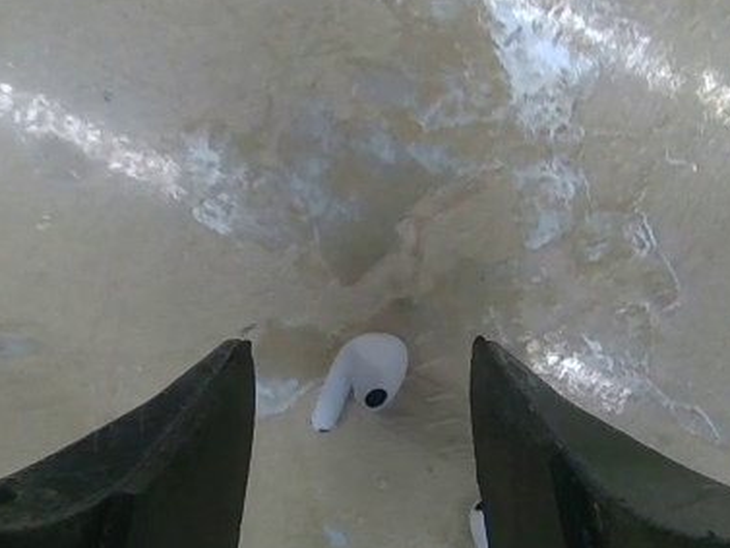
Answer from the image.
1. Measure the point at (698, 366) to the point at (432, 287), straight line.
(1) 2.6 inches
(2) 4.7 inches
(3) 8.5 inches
1
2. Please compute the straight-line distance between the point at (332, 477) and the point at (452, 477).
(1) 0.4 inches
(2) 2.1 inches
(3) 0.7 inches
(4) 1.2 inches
4
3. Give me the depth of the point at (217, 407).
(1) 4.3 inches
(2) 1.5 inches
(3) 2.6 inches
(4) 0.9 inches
1
